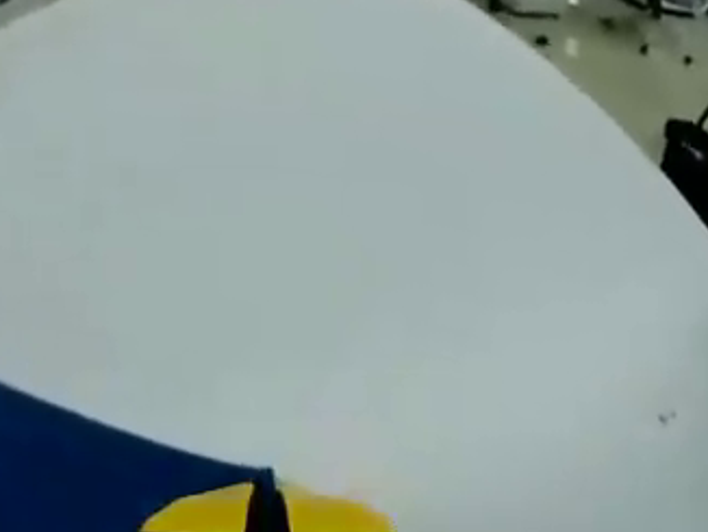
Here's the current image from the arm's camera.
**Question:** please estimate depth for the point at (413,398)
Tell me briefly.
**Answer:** Looks like 137 mm.

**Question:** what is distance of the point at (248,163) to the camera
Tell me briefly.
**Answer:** It's 218 mm away.

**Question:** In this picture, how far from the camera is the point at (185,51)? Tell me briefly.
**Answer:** The depth is 330 mm.

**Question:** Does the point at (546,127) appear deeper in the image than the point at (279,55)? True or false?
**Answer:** False

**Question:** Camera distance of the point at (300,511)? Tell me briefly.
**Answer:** It's 92 mm away.

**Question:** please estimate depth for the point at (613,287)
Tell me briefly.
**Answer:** It's about 160 mm away.

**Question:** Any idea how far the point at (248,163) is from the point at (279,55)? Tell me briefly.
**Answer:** About 130 mm, straight-line.

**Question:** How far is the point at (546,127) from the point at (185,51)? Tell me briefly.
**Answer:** Somewhere around 278 mm.

